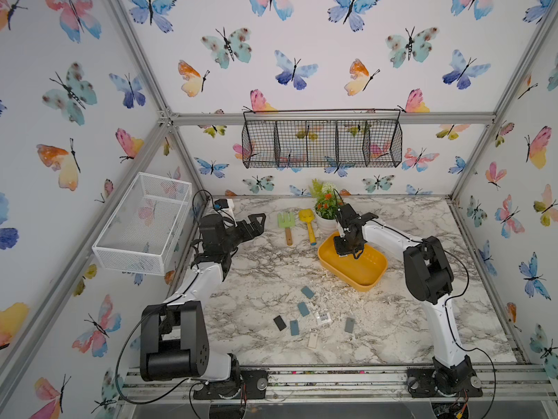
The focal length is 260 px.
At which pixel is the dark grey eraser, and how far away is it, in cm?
(279, 322), 86.8 cm
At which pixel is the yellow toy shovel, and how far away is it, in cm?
(307, 215), 113.6 cm
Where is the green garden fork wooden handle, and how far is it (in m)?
(286, 221), 1.146 m
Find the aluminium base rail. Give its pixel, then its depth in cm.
(371, 383), 76.7 cm
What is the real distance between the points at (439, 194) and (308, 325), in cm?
88.0
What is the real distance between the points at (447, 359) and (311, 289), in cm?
46.1
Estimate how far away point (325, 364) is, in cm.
80.1
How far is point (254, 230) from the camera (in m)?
0.80
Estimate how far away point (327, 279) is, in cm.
96.9
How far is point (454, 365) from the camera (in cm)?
64.3
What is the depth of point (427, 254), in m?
0.63
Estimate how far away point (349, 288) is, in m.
0.95
